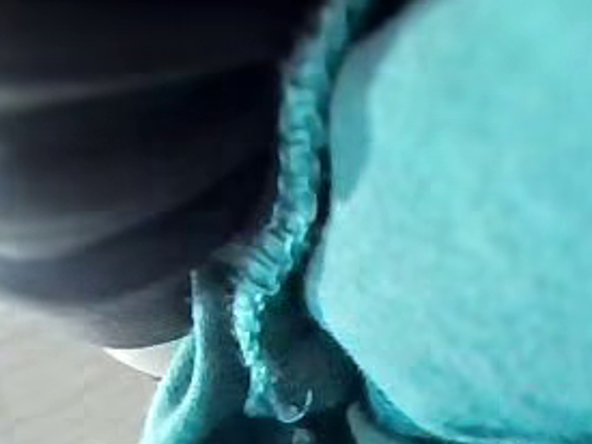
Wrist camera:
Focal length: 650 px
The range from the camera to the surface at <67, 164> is 6.6 cm.
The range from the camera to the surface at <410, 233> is 5.4 cm.
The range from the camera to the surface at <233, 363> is 7.9 cm.
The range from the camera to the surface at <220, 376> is 7.9 cm.
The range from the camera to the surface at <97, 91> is 6.0 cm.
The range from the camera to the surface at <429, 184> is 5.1 cm.
